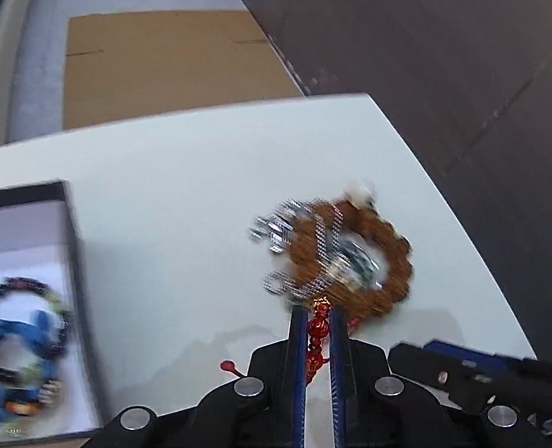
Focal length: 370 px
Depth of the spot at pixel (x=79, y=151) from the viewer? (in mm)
227
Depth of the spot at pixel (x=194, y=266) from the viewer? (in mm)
215
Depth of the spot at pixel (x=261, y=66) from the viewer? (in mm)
1061
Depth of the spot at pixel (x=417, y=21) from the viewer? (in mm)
644
